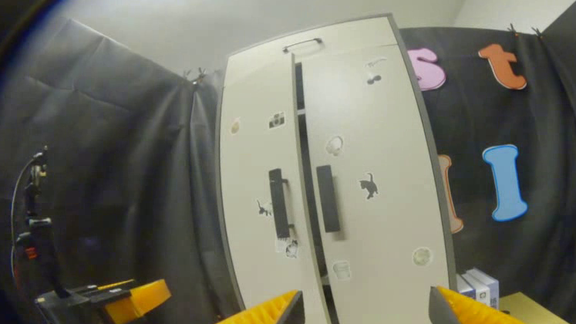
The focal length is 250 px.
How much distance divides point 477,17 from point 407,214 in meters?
1.99

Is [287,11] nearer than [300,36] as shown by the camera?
No

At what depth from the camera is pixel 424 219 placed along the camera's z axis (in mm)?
408

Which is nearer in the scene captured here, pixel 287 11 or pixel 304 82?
pixel 304 82

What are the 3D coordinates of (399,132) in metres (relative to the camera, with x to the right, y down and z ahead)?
(0.222, -0.074, 0.465)

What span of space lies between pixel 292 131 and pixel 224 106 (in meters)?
0.27

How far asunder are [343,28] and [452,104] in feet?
1.66

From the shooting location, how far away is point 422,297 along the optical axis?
0.37m

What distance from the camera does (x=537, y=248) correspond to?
0.50 metres

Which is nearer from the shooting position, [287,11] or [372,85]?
[372,85]

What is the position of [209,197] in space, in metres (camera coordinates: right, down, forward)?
(-0.331, 0.153, 0.978)

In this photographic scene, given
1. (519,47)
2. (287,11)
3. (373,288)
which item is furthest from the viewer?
(287,11)

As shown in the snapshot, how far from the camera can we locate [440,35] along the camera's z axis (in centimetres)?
80.8

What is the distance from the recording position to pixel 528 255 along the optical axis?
1.684ft

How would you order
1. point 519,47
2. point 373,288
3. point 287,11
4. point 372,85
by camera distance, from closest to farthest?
point 373,288 < point 372,85 < point 519,47 < point 287,11

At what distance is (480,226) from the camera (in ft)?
2.06

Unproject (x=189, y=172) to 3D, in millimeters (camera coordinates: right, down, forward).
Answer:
(-446, 38, 1043)

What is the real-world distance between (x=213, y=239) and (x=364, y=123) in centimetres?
77.4

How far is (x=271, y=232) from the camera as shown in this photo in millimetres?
498

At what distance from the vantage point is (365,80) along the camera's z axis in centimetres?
52.4

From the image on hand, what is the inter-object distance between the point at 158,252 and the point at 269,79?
0.85 meters

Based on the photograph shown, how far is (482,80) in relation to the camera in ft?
2.30

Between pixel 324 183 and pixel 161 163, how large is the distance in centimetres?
80.2
